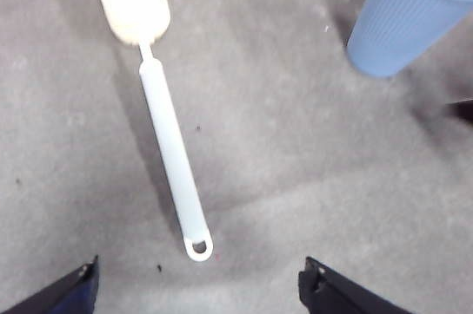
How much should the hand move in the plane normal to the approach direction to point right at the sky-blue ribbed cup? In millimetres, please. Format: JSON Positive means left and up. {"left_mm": -149, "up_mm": 90}
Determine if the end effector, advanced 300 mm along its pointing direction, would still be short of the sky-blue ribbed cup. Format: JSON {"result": false}
